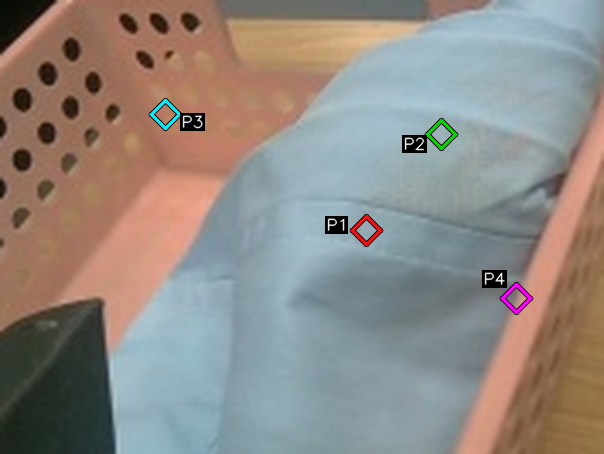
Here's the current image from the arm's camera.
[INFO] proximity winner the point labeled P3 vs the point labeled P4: point labeled P4
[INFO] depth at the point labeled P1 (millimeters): 141
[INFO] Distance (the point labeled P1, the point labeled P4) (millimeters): 33
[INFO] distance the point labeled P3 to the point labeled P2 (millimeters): 189
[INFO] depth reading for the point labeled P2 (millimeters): 145
